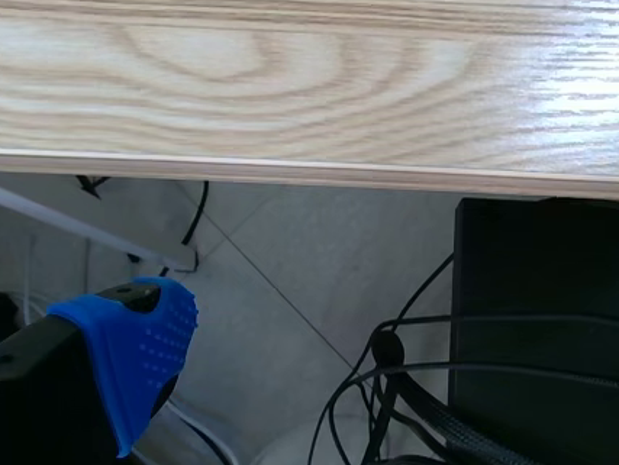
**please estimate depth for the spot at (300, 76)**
5.8 inches.

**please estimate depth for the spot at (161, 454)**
34.7 inches.

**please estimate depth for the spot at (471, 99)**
5.6 inches.

